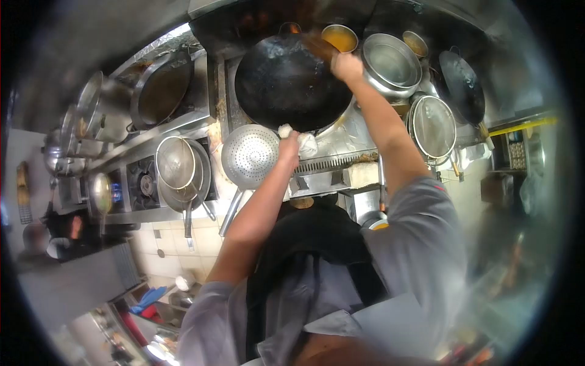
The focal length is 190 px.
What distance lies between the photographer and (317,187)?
2.400 feet

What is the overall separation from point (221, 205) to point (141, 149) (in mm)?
619

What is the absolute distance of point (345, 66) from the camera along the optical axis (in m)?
0.471

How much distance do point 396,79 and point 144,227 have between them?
254.4 centimetres

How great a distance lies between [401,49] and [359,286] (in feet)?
3.250

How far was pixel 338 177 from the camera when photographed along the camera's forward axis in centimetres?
71.8

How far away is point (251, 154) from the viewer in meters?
0.774

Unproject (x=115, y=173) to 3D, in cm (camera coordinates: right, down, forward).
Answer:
(-114.0, -1.1, 86.8)

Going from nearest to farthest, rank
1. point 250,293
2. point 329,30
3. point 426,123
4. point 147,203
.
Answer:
point 250,293, point 426,123, point 329,30, point 147,203

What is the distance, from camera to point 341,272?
21.6 centimetres

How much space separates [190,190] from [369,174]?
2.545ft

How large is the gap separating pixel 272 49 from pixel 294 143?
0.455 m

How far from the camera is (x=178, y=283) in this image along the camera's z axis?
4.343 feet

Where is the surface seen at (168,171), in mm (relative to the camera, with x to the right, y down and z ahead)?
(-567, -15, 786)

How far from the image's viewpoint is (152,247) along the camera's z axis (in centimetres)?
161.6

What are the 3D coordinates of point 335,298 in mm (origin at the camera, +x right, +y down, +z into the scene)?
(60, 146, 180)

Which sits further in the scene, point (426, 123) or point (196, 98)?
point (196, 98)

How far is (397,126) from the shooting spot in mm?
353

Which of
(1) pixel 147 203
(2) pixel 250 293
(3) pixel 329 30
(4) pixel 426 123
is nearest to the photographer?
(2) pixel 250 293

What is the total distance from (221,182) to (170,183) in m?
0.277

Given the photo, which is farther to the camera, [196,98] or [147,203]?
[147,203]

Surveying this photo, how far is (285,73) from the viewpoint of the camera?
0.676 meters
